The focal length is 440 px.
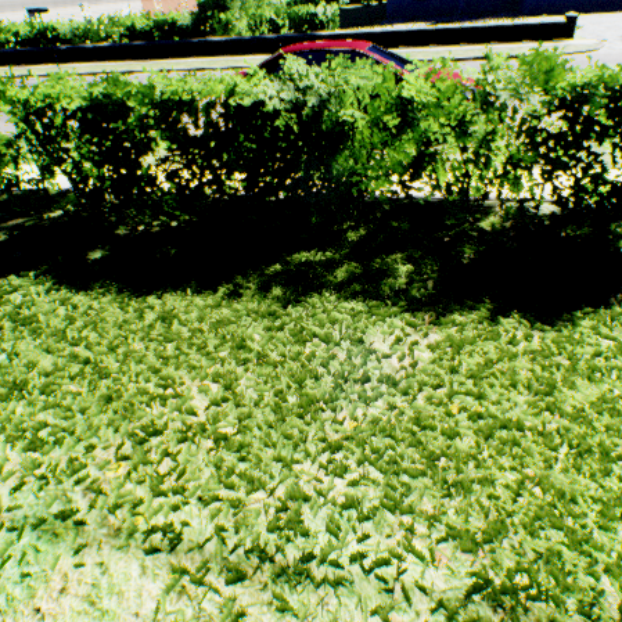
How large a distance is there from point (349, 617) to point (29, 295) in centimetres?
439

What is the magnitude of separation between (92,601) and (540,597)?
7.38 ft

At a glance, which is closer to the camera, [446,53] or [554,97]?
[554,97]

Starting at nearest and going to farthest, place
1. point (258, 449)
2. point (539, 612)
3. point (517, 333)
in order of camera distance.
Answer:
1. point (539, 612)
2. point (258, 449)
3. point (517, 333)

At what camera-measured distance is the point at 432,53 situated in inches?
619

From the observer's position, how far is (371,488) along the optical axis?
2803mm

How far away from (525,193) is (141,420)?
516 cm

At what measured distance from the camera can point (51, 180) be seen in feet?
24.7

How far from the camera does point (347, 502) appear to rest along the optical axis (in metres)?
2.69

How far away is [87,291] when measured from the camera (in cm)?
482

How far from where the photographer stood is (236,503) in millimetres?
2765

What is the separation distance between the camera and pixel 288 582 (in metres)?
2.46

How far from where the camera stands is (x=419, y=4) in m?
32.2

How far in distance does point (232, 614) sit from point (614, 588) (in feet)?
6.12

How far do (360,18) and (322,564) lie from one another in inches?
1587

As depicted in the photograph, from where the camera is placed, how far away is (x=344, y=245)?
4983mm

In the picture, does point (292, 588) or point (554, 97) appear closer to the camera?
point (292, 588)

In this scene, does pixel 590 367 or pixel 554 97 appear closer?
pixel 590 367

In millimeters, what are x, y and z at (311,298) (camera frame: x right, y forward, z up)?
(11, 4275, 139)

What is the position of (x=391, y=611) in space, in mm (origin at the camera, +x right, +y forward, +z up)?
(401, 2309, -1446)

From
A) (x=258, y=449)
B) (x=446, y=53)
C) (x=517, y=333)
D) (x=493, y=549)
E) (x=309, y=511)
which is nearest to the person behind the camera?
(x=493, y=549)

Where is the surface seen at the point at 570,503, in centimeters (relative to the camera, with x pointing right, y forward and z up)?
(146, 254, -107)

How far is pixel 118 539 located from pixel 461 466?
205 centimetres
